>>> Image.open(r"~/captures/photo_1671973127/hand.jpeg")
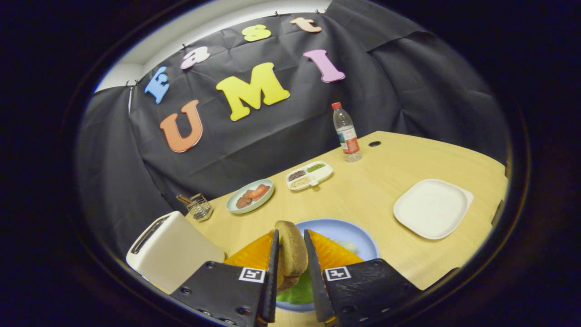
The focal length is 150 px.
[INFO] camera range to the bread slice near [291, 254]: 3.6 in
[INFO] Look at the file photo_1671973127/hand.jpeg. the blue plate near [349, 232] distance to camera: 7.8 in
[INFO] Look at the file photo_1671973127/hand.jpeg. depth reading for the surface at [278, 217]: 13.5 in
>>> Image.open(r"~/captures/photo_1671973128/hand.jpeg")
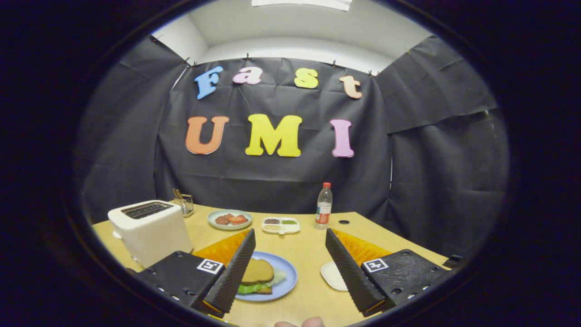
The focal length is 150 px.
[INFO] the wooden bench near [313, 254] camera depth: 13.9 in
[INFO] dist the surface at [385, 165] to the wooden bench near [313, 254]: 37.1 in
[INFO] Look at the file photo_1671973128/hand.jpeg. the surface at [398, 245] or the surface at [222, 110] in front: The surface at [398, 245]
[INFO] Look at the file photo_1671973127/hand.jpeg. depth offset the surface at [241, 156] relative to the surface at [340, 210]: 18.6 in
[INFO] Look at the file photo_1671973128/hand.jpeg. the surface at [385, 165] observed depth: 38.3 in
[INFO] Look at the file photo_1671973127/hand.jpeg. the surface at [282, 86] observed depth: 27.5 in
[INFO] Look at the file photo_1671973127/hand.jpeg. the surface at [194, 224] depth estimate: 17.7 in
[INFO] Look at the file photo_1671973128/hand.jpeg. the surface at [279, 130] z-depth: 36.5 in
